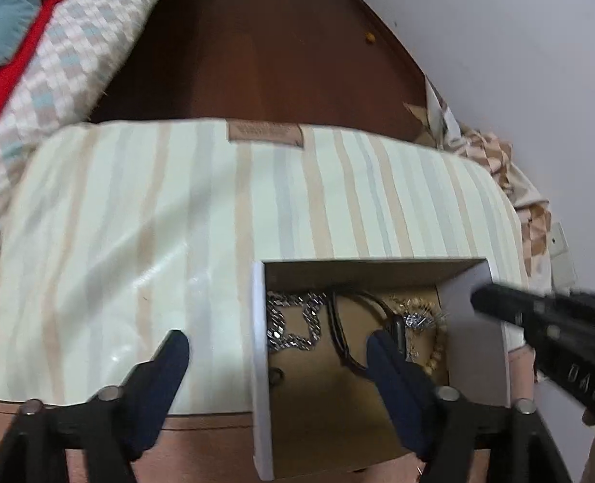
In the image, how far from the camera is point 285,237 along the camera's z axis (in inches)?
9.61

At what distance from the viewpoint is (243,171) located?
25.5 centimetres

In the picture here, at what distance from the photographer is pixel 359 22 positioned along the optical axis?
141.5 cm

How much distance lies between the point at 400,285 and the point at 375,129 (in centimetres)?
91.0

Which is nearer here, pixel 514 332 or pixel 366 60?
pixel 514 332

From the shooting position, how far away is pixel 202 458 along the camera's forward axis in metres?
0.16

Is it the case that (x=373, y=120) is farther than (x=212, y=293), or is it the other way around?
(x=373, y=120)

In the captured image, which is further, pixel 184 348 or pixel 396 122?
pixel 396 122

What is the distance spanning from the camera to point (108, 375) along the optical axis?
0.17 m

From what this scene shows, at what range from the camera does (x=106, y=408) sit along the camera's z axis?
59 millimetres

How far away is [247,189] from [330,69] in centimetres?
110.9

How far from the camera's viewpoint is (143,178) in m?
0.23

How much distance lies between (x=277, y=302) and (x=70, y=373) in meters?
0.17

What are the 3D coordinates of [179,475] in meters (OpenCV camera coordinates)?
(-0.082, 0.169, 0.151)

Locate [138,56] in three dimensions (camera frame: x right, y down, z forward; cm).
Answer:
(-64.2, -78.6, 92.3)

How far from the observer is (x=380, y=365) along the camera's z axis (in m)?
0.10

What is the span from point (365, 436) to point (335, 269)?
130 mm

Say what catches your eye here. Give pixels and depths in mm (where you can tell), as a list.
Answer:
- pale beaded bracelet (437, 351)
- chunky silver link chain (292, 322)
- leather label (263, 135): 276 mm
- black cord (344, 331)
- striped cushion (157, 225): 216 mm
